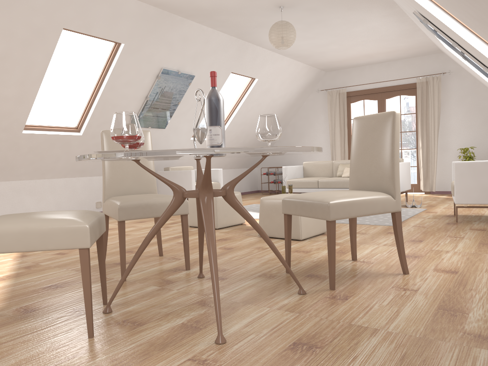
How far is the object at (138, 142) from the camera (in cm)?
238.1
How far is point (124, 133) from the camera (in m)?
1.807
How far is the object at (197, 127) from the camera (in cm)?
214.0
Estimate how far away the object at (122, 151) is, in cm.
204.5
